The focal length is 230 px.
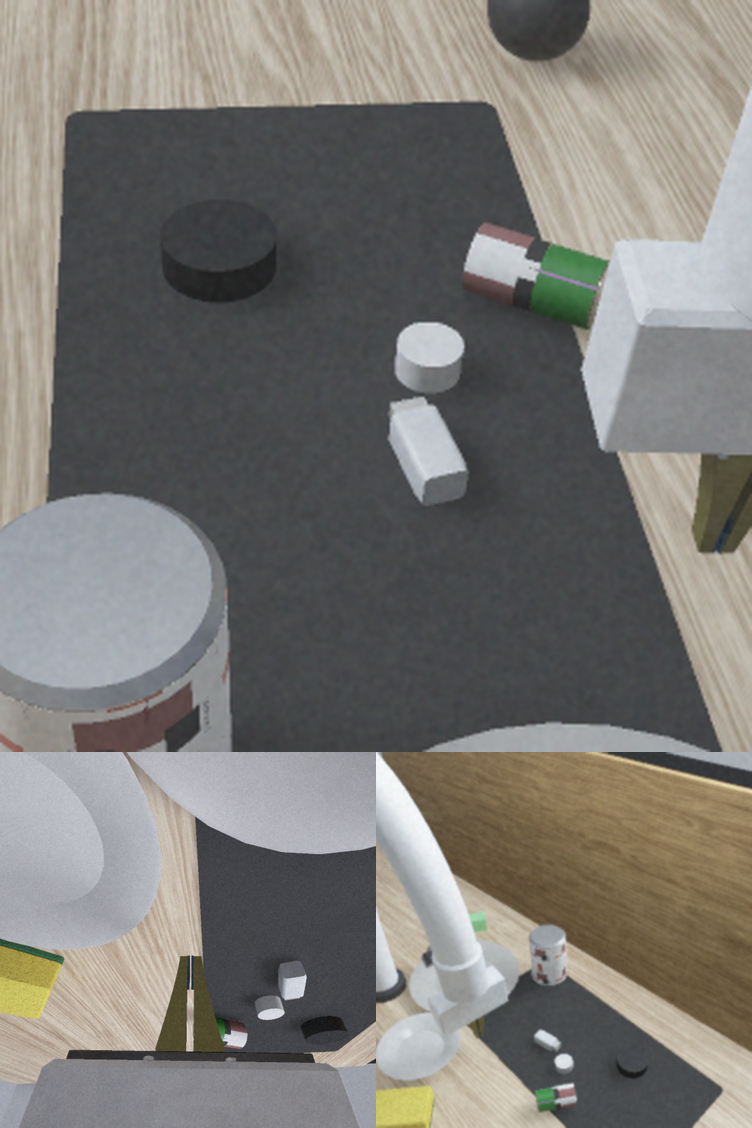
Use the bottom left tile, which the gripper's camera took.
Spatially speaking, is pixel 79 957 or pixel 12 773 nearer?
pixel 12 773

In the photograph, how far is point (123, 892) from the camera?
0.14m

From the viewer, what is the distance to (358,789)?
9.8cm

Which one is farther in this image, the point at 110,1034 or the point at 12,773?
the point at 110,1034

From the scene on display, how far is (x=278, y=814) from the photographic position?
10.3 centimetres

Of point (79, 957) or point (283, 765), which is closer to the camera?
point (283, 765)

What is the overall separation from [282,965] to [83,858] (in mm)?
179

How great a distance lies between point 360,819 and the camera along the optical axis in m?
0.10

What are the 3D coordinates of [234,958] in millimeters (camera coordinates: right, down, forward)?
(42, 17, 203)

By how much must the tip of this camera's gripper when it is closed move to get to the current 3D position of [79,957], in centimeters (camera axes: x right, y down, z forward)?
(-9.7, 0.3, 5.2)

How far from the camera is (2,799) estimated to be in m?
0.11

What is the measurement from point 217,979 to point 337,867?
0.14 meters

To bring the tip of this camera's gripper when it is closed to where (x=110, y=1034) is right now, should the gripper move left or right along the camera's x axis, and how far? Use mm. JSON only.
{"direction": "left", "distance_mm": 117}

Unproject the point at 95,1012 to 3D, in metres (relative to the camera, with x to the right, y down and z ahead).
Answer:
(-0.115, 0.090, 0.281)

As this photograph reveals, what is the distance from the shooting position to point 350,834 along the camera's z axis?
0.11 metres

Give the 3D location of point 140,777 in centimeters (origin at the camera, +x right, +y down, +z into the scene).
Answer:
(-2.2, -7.4, 10.4)

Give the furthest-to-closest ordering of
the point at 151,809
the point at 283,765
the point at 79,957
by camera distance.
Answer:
the point at 79,957 > the point at 151,809 > the point at 283,765

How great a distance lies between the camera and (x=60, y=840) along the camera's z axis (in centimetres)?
12.0

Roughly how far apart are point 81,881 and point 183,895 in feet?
0.21

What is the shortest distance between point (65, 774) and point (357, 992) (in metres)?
0.32

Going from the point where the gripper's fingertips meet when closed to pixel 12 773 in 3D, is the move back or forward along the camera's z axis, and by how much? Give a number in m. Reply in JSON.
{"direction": "back", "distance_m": 0.049}

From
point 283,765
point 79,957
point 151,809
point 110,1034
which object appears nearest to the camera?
point 283,765

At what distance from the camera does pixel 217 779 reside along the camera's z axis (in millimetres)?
93

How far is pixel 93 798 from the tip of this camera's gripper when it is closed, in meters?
0.10

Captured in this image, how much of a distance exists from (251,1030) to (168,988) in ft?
0.54

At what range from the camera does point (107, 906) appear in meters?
0.14

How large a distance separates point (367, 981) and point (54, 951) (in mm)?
306
